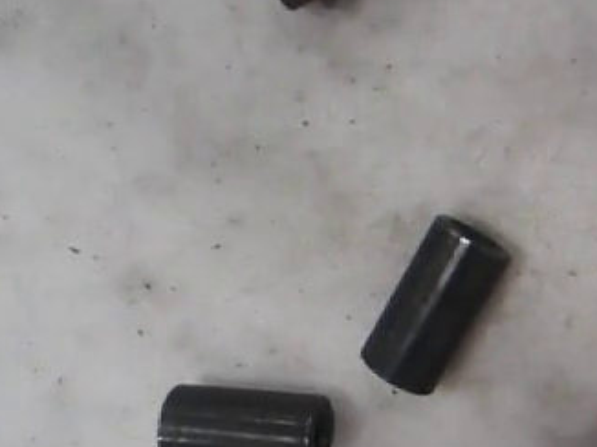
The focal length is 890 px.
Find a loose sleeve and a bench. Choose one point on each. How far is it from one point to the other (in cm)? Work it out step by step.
Loose sleeve: at (433, 303), depth: about 17.6 cm
Bench: at (66, 187), depth: about 20.1 cm
Difference across the image: about 8.6 cm
Depth difference = 20.1 - 17.6 = 2.5 cm
Distance = sqrt(difference across the image^2 + depth difference^2) = sqrt(8.6^2 + 2.5^2) = 9.0 cm
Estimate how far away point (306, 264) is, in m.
0.19
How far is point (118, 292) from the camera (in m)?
0.20
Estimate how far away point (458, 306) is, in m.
0.18
